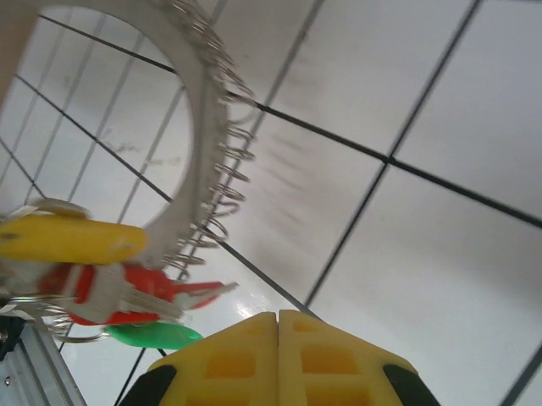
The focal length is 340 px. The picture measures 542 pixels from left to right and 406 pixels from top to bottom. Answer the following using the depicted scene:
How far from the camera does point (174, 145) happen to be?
0.955ft

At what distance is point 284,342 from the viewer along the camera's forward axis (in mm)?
71

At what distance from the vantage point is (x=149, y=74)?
329 millimetres

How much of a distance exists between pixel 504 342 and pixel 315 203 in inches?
4.56

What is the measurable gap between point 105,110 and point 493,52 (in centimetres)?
35.4

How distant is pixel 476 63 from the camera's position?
17.2 cm

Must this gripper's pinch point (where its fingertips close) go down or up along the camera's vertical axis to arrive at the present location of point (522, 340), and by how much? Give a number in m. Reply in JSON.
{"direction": "down", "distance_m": 0.024}

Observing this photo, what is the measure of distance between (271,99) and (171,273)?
154 millimetres

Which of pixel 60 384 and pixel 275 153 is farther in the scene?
pixel 60 384

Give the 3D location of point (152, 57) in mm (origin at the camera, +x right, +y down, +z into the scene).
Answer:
(-119, -149, 332)

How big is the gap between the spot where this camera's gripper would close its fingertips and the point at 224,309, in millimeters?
148

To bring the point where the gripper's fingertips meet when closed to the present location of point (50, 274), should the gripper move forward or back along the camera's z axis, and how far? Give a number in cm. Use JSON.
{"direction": "forward", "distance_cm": 2.1}

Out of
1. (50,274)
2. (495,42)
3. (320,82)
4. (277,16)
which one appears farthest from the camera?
(277,16)

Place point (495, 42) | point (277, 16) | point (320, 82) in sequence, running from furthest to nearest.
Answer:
1. point (277, 16)
2. point (320, 82)
3. point (495, 42)

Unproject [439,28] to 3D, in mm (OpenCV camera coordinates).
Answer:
(94, -100, 185)

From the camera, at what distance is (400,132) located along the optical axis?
0.187m

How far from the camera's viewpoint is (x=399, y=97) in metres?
0.191

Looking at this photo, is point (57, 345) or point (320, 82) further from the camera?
point (57, 345)

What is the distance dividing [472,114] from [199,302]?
17.0 centimetres

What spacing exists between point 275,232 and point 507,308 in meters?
0.129

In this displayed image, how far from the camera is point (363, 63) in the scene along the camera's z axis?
8.13 inches

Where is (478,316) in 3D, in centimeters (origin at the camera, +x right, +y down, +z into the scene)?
(9.6, 5.1, 15.3)

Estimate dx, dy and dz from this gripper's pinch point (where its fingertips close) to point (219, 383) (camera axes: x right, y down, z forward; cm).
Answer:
(-1.1, -0.3, -3.5)

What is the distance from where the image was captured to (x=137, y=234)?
0.411 feet

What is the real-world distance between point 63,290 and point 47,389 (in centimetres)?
30.6

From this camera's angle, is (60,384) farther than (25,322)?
No

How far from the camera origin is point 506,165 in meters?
0.157
